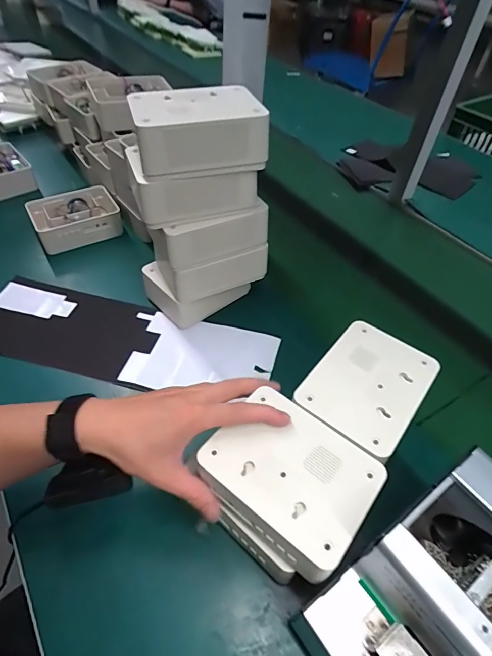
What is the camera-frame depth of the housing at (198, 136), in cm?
43.7
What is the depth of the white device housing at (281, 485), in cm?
34.5
